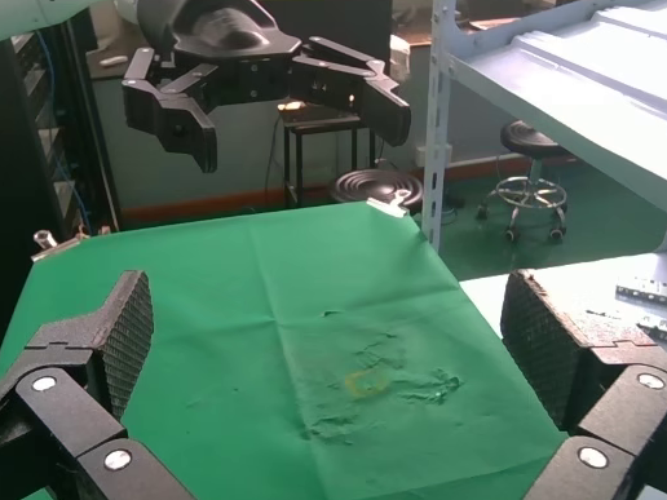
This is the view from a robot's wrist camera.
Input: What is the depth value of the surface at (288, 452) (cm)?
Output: 47.5 centimetres
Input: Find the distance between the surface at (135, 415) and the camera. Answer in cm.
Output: 50.5 centimetres
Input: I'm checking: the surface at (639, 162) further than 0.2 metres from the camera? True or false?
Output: true
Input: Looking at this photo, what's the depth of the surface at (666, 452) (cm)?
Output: 9.8 centimetres
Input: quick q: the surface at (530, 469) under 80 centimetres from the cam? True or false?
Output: true
